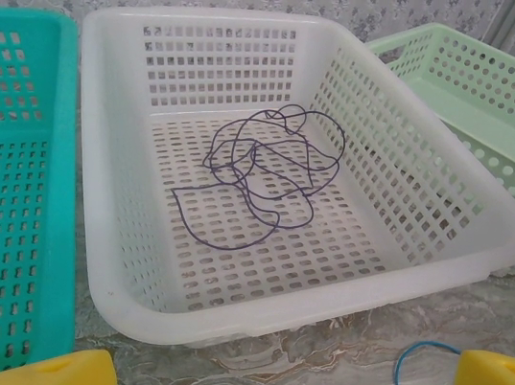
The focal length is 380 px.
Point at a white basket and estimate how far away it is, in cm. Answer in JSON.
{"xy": [413, 220], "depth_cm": 31.6}
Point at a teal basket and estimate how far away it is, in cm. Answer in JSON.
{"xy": [21, 50], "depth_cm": 32.7}
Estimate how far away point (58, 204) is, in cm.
18.3
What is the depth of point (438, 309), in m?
0.31
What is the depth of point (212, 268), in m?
0.30
